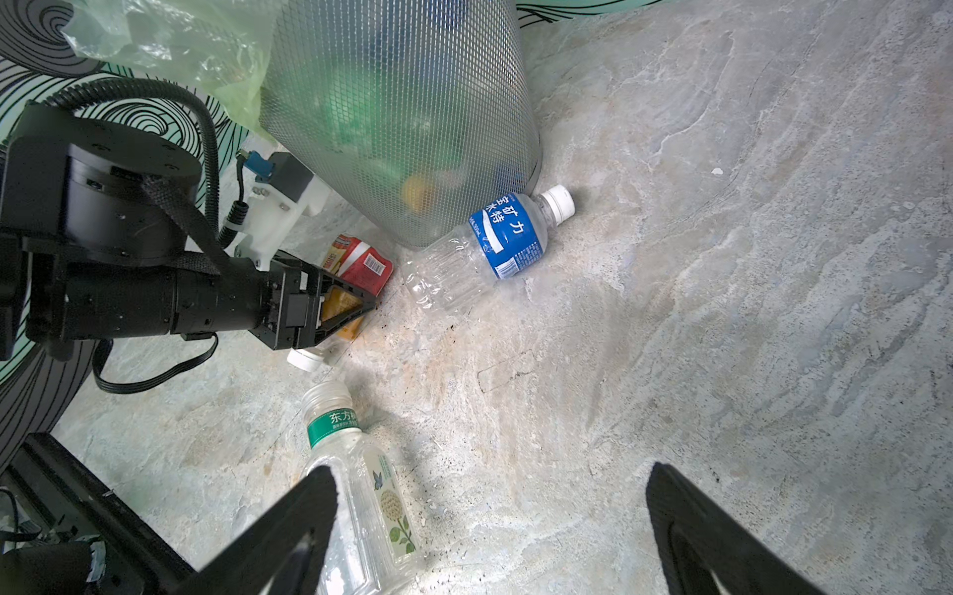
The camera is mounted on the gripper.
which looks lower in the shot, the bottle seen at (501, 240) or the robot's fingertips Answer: The robot's fingertips are lower in the shot.
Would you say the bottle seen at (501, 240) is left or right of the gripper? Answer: For alignment with the bottle seen at (501, 240), the direction of travel is right.
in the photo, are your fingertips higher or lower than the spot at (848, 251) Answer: The fingertips are lower in the photo.
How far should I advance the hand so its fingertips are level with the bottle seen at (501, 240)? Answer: Looking down the gripper's axis, the fingertips are behind the bottle seen at (501, 240) by 206 millimeters.
